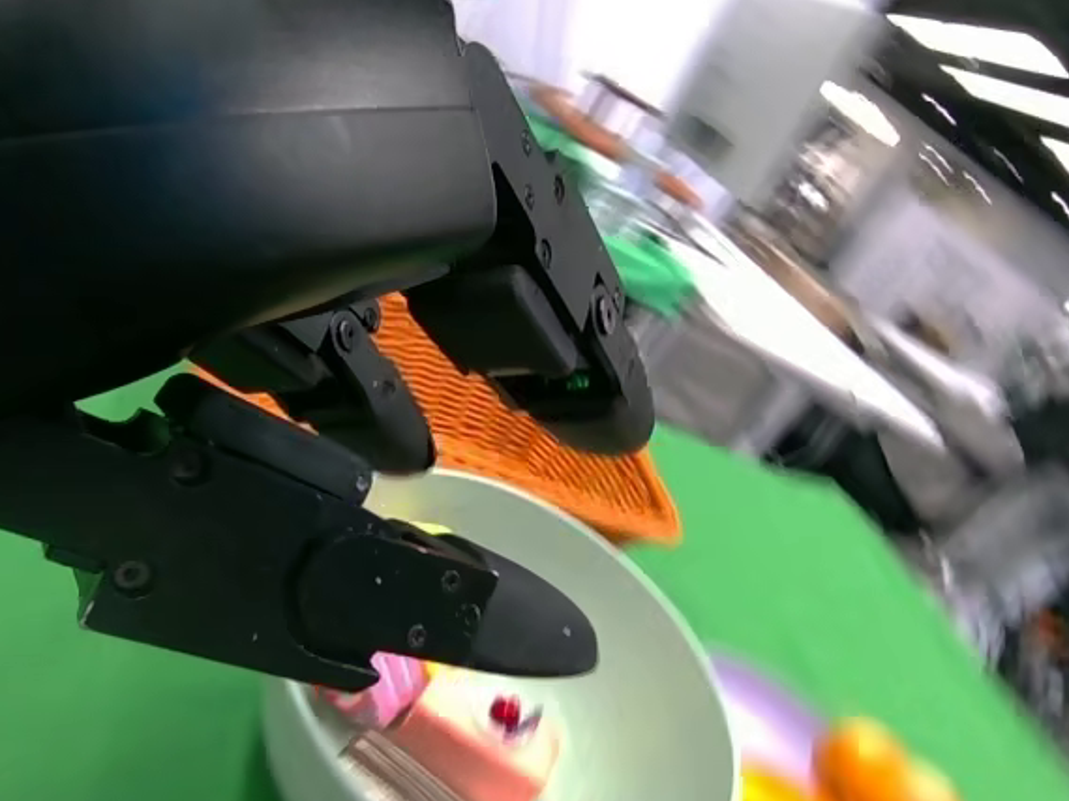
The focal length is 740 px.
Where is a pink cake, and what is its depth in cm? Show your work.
Pixel: (496, 764)
Opposite edges: (422, 693), (542, 786)
Size in pixels = √((542 − 422)² + (786 − 693)²) = 152 px
Actual size ≈ 6.3 cm
Distance = focal length × actual size / size in pixels = 740 × 6.3 / 152 = 30.7 cm
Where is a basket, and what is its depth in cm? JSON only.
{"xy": [484, 438], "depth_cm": 55.0}
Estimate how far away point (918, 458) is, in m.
1.942
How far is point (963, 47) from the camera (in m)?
4.226
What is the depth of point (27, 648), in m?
0.285
